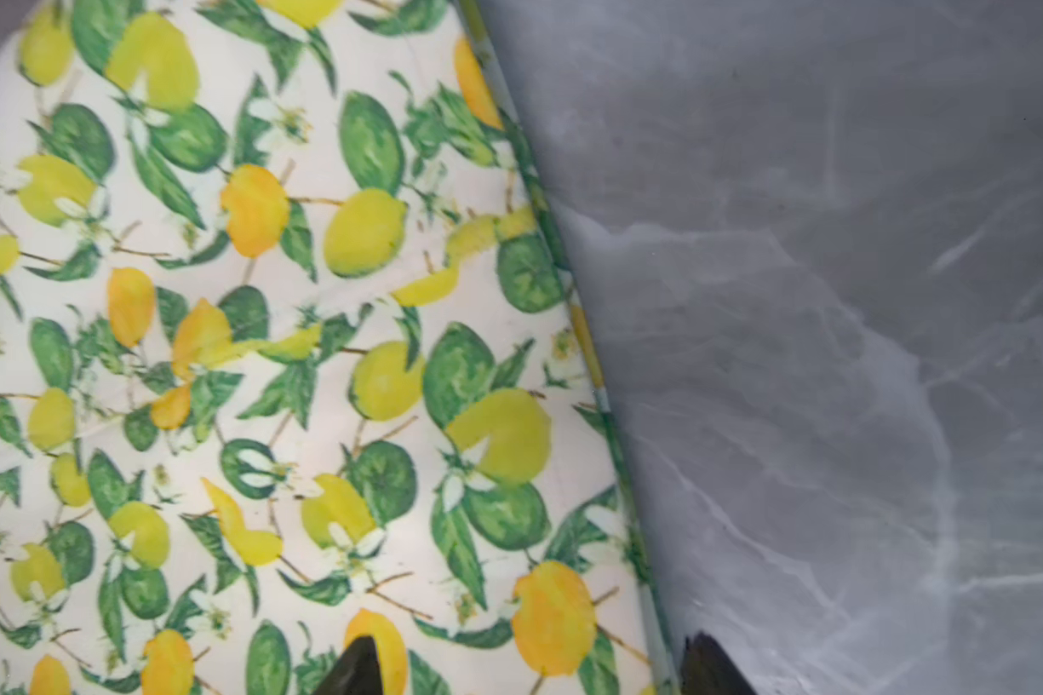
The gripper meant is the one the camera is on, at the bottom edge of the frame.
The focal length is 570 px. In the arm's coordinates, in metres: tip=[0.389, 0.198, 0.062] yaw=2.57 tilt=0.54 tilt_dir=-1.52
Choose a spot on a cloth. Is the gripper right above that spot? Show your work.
Cloth: pixel (168, 387)
Going straight down, the gripper lands at: (593, 570)
Offset right in the image ≈ -0.128 m
Offset up in the image ≈ 0.035 m
Image right, in the arm's axes = (cos(yaw), sin(yaw)) = (cos(2.57), sin(2.57)) = (-0.841, 0.541)
Image up, in the arm's axes = (-sin(yaw), cos(yaw)) = (-0.541, -0.841)
Move = offset right * image right + offset up * image up = -0.128 * (-0.841, 0.541) + 0.035 * (-0.541, -0.841) = (0.089, -0.099) m
New position = tip + move = (0.389, 0.198) + (0.089, -0.099) = (0.478, 0.099) m
Length of the move = sqrt(0.089^2 + (-0.099)^2) = 0.133 m
Lined up (within 0.02 m)? 0.133 >= 0.02, so no
